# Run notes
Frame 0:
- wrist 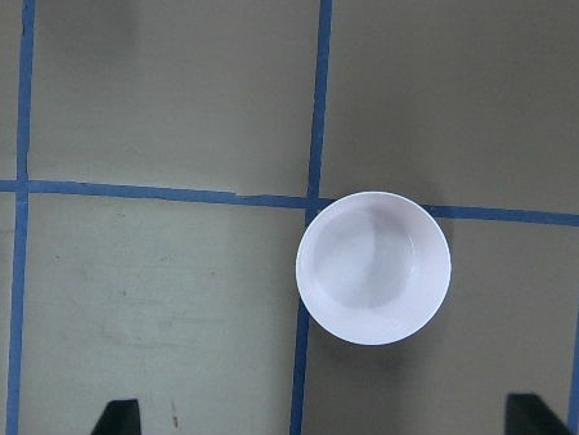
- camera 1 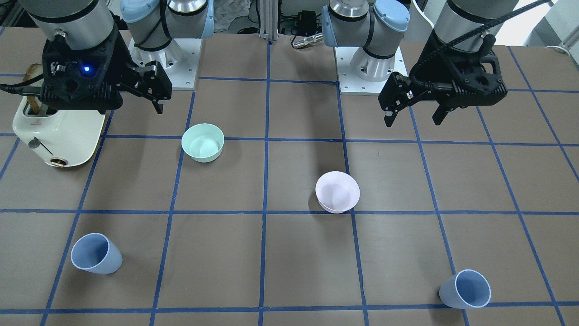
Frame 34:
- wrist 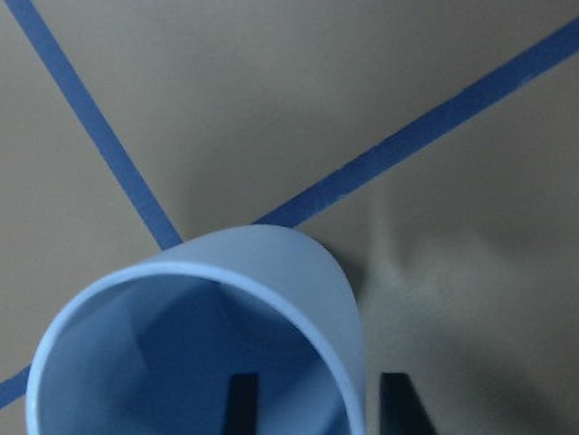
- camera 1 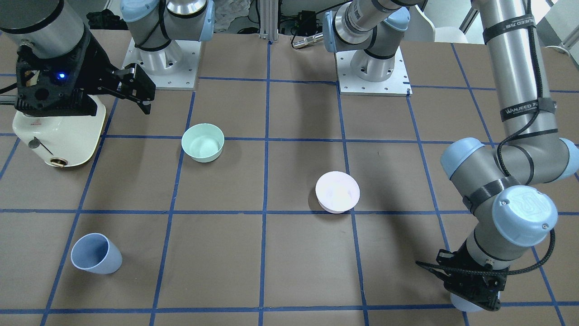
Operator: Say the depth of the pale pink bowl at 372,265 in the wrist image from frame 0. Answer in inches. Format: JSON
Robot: {"estimate_in": 19.8}
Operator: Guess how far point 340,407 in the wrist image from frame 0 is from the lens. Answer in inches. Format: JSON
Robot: {"estimate_in": 20.6}
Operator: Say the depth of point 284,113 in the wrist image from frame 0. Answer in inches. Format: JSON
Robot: {"estimate_in": 19.3}
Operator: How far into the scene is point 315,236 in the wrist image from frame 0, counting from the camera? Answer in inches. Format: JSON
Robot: {"estimate_in": 19.5}
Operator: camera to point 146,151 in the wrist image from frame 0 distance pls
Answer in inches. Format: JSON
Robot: {"estimate_in": 19.4}
